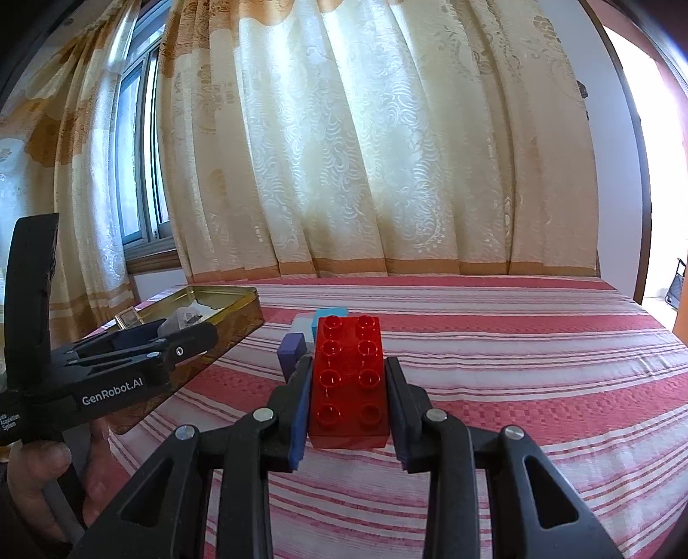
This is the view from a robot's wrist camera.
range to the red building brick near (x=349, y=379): 104 millimetres
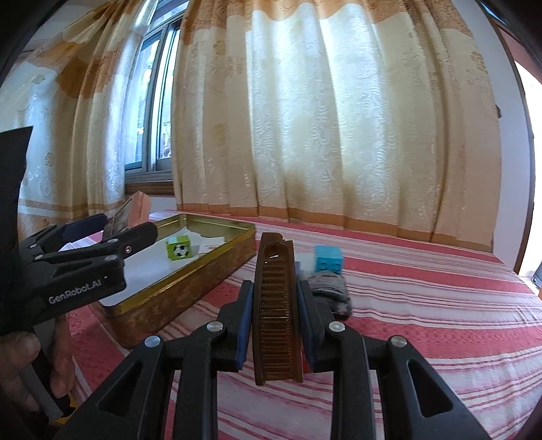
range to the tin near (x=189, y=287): 221 millimetres
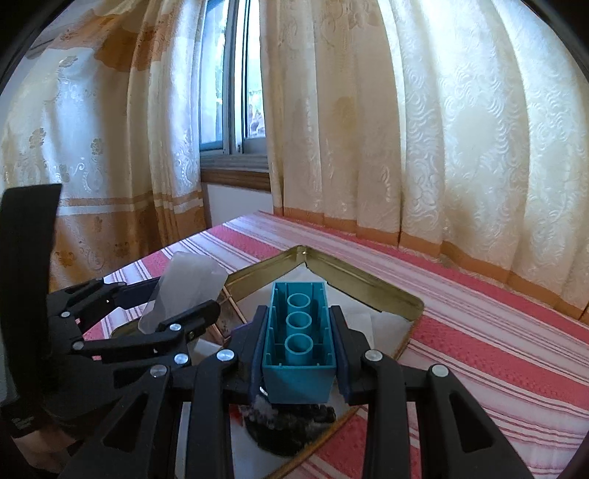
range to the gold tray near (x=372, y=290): 266 millimetres
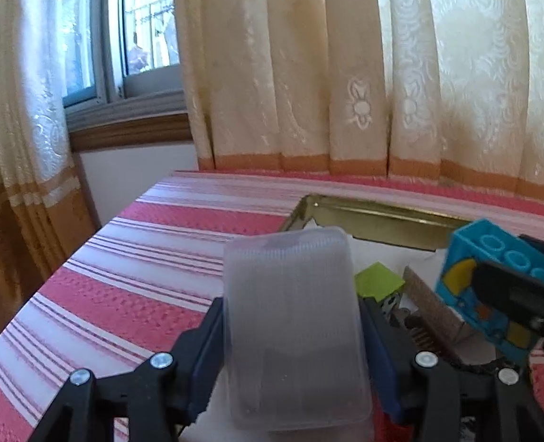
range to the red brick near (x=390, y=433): 111 millimetres
